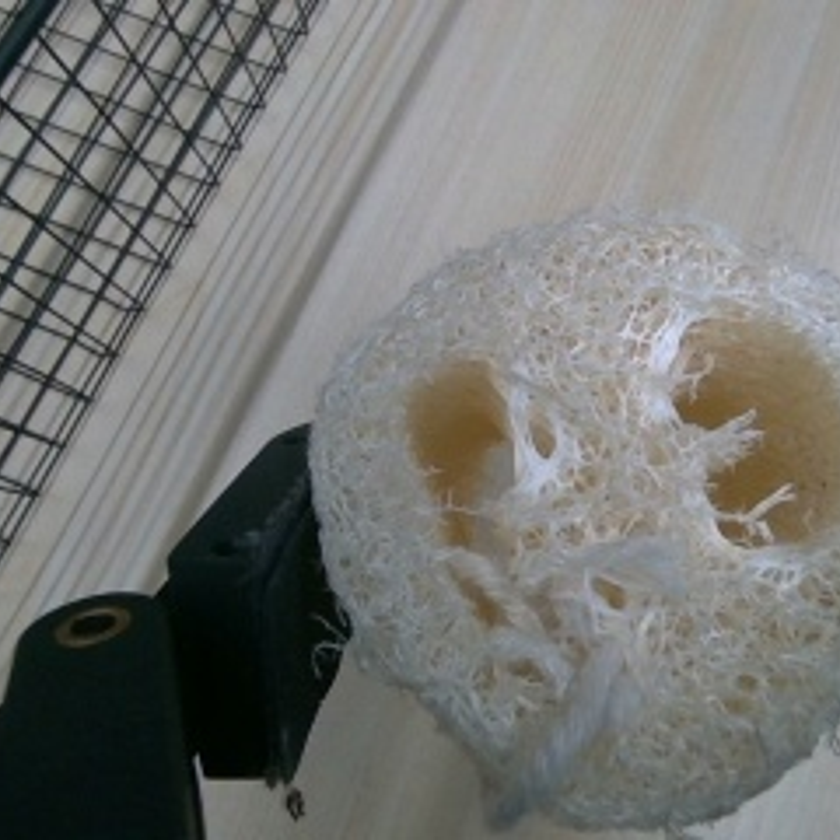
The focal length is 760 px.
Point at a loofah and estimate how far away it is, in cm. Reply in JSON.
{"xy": [614, 526], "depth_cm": 6.0}
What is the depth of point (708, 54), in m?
0.224
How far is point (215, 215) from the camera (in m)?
0.206
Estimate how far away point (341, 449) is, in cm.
6.1
